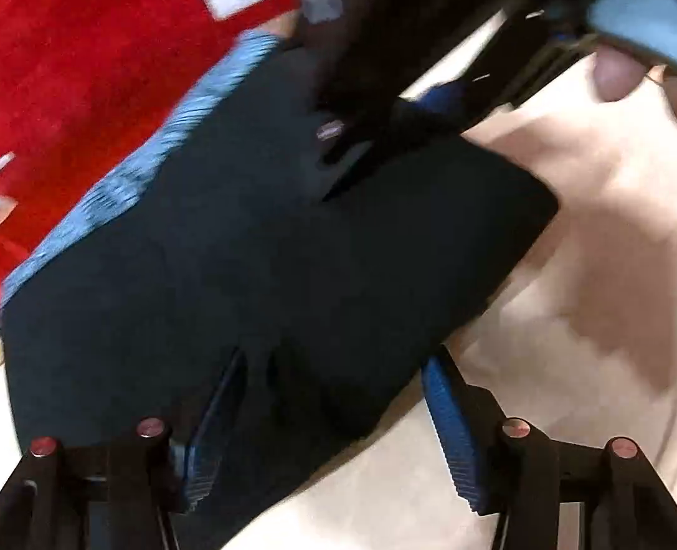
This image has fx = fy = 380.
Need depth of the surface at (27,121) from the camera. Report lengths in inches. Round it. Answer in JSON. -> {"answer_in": 7}
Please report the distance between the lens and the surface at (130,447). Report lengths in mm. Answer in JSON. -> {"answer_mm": 74}
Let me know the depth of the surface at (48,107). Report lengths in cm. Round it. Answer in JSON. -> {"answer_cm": 17}
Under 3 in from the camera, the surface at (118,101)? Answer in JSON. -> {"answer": false}
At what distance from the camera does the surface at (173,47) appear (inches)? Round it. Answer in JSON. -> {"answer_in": 8}
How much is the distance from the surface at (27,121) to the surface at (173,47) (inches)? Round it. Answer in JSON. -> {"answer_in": 4}
